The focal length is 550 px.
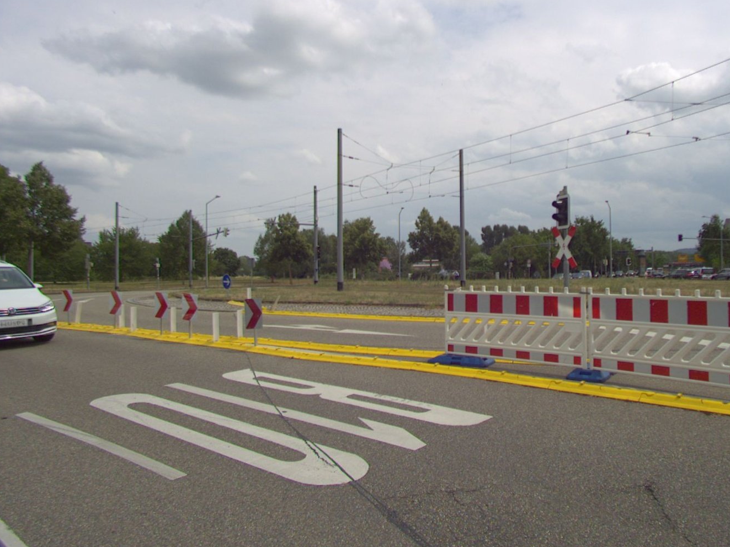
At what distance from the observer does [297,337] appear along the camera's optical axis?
9.92 m

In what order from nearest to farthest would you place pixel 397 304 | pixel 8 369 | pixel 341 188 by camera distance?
pixel 8 369 < pixel 397 304 < pixel 341 188

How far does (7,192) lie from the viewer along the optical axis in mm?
49223

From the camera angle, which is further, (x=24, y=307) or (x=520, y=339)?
(x=24, y=307)

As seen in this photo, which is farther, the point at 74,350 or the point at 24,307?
the point at 24,307

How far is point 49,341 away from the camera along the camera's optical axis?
10.9 m

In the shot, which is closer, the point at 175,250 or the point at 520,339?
the point at 520,339

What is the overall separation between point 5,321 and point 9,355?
6.55ft

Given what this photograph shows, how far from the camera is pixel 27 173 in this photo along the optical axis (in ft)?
169

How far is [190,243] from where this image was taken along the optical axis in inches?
2505

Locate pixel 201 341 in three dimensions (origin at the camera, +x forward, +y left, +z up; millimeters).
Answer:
(10351, 2950, -1203)

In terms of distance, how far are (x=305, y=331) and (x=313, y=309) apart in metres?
4.78

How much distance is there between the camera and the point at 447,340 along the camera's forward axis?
9402 millimetres

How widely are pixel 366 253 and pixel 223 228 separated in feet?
80.5

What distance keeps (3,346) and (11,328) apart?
2.22 feet

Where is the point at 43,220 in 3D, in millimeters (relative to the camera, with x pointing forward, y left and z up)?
(50289, 27829, 4556)

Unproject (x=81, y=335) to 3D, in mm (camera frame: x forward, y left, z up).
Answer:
(11678, 5684, -1206)

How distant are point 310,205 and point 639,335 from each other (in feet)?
135

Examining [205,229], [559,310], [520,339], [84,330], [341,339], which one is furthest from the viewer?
[205,229]

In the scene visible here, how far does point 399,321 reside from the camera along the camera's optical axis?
40.9 feet

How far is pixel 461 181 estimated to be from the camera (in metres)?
34.6

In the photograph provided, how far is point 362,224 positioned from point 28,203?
38.5m

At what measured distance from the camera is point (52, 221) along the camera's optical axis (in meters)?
52.9
